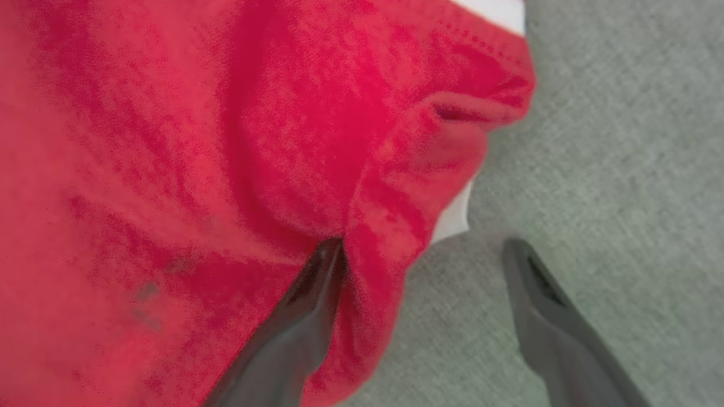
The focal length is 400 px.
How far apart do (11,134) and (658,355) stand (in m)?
0.17

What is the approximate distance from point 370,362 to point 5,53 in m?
0.11

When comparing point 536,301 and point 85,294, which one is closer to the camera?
point 536,301

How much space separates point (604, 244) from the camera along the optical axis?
0.306ft

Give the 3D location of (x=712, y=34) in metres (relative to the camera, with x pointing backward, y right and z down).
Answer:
(-0.082, 0.081, -0.040)

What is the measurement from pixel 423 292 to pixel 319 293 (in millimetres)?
28

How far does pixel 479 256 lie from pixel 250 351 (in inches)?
2.20

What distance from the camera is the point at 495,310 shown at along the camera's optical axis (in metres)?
0.10

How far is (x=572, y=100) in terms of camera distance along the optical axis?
3.41 inches

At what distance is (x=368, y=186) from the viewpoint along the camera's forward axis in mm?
91

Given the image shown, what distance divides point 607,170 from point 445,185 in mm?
40

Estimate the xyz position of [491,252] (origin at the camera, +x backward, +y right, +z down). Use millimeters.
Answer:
(-96, 32, 12)

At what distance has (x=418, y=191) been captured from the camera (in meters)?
0.09

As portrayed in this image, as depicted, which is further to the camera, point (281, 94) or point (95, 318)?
point (95, 318)

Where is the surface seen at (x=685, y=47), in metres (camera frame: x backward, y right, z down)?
(-0.083, 0.074, -0.037)

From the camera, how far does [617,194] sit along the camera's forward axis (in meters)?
0.09

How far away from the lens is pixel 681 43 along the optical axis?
8.3cm

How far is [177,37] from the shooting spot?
0.09m

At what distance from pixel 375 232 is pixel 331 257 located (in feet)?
0.04

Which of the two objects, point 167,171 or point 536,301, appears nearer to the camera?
point 536,301

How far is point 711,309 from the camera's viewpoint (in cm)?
9.5
